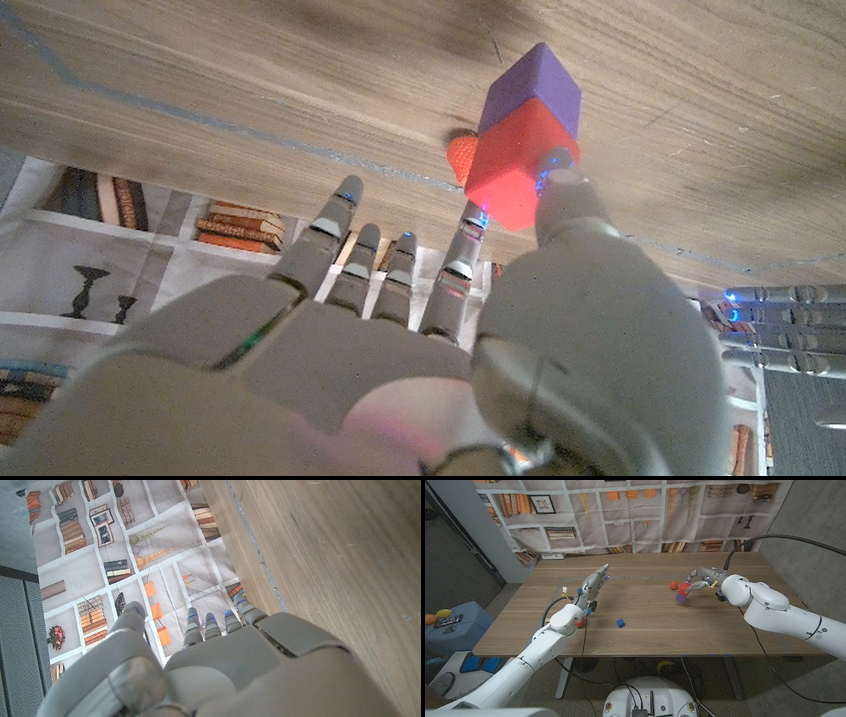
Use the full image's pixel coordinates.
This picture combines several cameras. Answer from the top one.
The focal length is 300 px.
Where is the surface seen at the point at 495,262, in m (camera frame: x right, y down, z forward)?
(0.154, 0.030, 0.682)

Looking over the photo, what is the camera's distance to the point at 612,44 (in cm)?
20.5

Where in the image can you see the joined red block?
(520, 156)

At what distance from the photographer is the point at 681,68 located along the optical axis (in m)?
0.215

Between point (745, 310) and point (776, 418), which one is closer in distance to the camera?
point (745, 310)

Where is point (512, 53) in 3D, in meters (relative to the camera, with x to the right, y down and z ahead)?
(0.062, -0.133, 0.219)

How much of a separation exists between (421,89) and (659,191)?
0.310 meters

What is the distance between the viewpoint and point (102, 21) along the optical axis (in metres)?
0.236

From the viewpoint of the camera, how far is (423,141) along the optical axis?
0.323 meters

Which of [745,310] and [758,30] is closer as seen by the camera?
[758,30]

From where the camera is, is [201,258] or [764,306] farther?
[201,258]

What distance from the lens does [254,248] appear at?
1.818ft

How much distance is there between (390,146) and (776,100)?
1.089 feet

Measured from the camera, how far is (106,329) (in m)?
0.472

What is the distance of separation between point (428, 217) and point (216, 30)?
0.336m

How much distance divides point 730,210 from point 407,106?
0.423m

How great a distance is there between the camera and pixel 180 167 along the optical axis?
0.443m

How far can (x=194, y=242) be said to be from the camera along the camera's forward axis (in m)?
0.534
